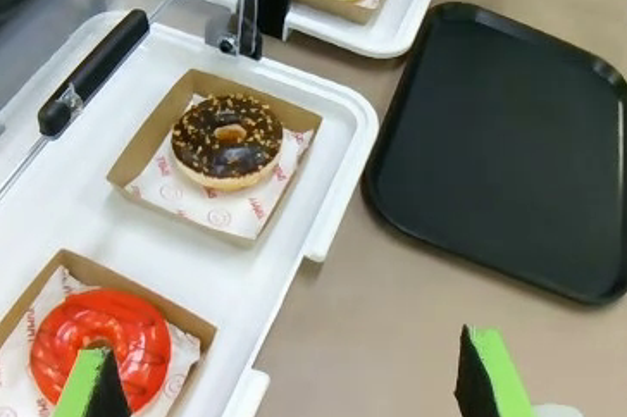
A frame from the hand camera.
The distance between the lens and the red donut at 95,319 is sixteen inches.
In reality, the sprinkled chocolate donut at 226,140 is four inches wide.
The z-distance from the camera to the black tray is twenty-two inches.
The picture puts the sprinkled chocolate donut at 226,140 at a depth of twenty inches.
